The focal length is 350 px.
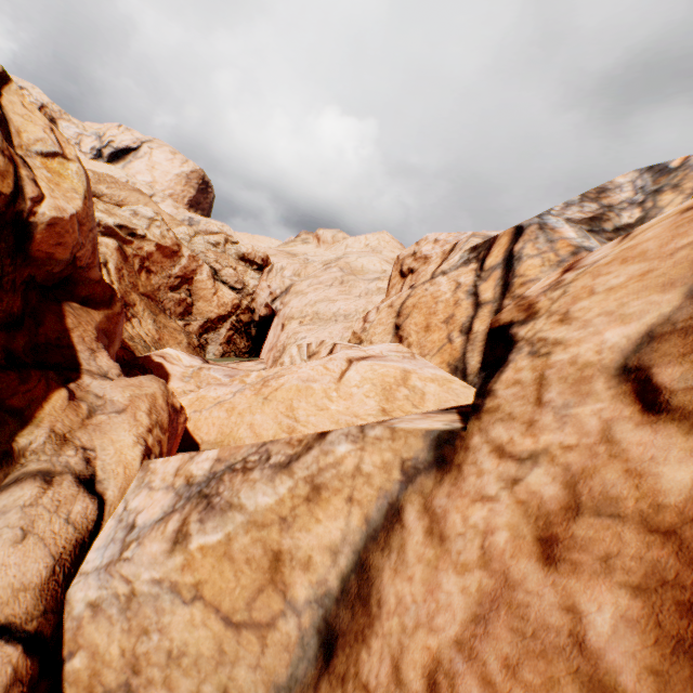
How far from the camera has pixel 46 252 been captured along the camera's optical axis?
837 cm

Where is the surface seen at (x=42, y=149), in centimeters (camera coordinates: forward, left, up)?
(941, 825, 534)

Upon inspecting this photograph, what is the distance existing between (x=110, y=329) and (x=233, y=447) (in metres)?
6.91

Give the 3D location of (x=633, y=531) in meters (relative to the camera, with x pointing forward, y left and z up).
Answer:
(2.39, -1.98, -1.27)

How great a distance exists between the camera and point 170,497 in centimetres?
614

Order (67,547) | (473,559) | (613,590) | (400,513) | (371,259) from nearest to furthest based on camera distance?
(613,590)
(473,559)
(400,513)
(67,547)
(371,259)

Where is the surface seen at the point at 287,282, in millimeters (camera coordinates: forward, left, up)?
(26094, 4444, 4852)

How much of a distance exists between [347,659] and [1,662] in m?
4.14

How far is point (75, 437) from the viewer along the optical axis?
682 cm

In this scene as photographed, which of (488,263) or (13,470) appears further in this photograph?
(488,263)

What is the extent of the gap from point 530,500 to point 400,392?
8038 millimetres

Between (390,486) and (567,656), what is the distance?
8.59 ft

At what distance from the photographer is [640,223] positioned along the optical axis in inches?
444

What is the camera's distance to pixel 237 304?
1139 inches

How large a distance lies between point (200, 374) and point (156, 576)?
45.6 ft

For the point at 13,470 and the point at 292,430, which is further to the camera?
the point at 292,430

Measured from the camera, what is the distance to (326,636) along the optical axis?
4.35 metres

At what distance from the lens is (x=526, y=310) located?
18.2ft

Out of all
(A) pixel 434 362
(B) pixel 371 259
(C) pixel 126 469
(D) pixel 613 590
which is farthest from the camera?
(B) pixel 371 259

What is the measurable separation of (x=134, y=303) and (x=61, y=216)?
14289 mm

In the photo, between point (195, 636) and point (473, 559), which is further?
point (195, 636)

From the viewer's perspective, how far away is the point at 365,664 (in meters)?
3.59

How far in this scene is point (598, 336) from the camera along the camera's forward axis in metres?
3.80
